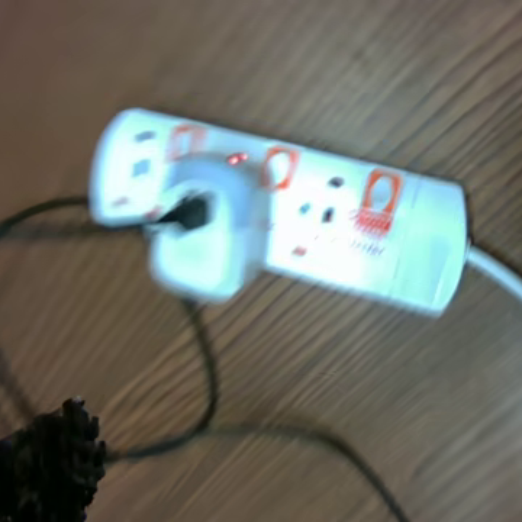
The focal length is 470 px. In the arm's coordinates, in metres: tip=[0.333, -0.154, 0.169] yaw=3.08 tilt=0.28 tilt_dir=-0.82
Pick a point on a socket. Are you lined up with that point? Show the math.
Socket: pixel (366, 218)
Spot straight below the gripper: (394, 261)
Offset right in the picture ≈ -0.015 m
Offset up in the picture ≈ 0.021 m
Picture right, in the arm's axes = (cos(yaw), sin(yaw)) = (cos(3.08), sin(3.08)) = (-0.998, 0.062)
Picture up, in the arm's axes = (-sin(yaw), cos(yaw)) = (-0.062, -0.998)
Move = offset right * picture right + offset up * picture up = -0.015 * (-0.998, 0.062) + 0.021 * (-0.062, -0.998) = (0.014, -0.022) m
Target = tip + move = (0.333, -0.154) + (0.014, -0.022) = (0.347, -0.176) m
Length of the move = sqrt(0.014^2 + (-0.022)^2) = 0.026 m
Lined up (within 0.02 m)? 0.026 >= 0.02, so no
